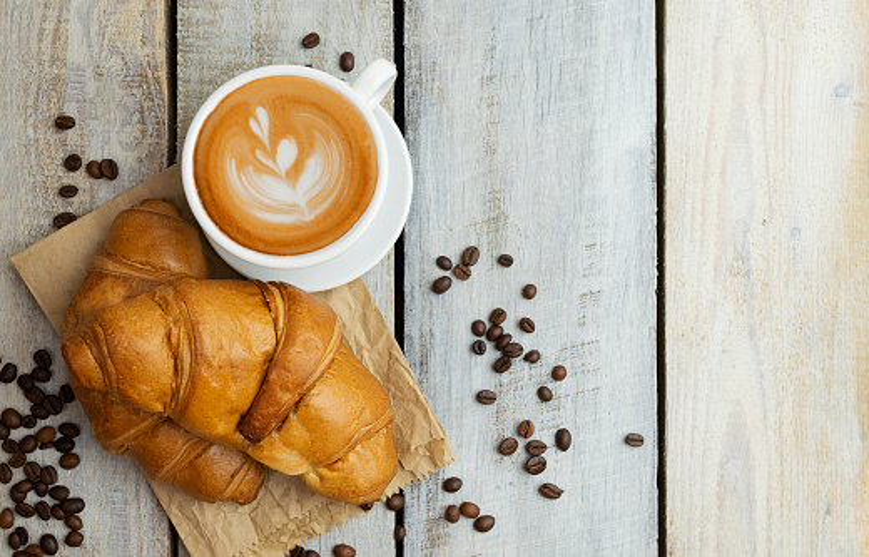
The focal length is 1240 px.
* **direct distance the white saucer at pixel 366,241–the coffee crema at pixel 284,164:** 7.3 cm
* **the white saucer range from camera:** 67.0 cm
* **the coffee crema depth (from camera):** 61.9 cm
* **the white coffee cup z-depth:** 61.9 cm
* **camera range to the croissant at pixel 221,372:** 60.1 cm
